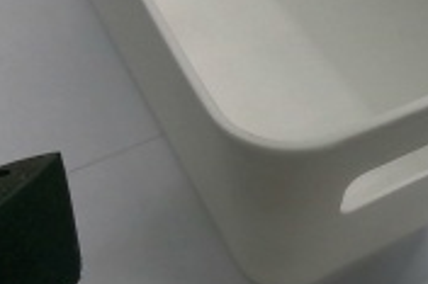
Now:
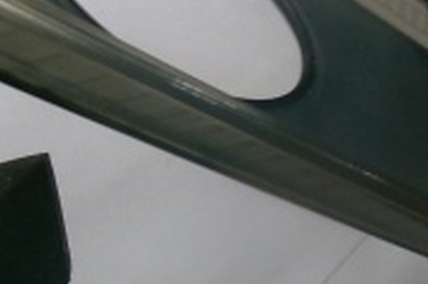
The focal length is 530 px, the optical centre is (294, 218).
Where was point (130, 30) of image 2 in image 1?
out of view
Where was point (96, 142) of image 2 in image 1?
out of view
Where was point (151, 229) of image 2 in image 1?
out of view
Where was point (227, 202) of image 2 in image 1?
out of view
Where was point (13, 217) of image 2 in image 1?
on the gripper
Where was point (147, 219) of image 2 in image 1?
out of view
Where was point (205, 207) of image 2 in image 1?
out of view
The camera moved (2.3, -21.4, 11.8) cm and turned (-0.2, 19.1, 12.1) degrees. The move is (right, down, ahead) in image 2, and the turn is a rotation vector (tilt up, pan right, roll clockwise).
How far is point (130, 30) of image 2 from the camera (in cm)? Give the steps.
Match in image 1: out of view, so can't triangulate
Estimated depth: about 31.1 cm
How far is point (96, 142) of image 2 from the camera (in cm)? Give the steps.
Match in image 1: out of view, so can't triangulate
Estimated depth: about 26.1 cm
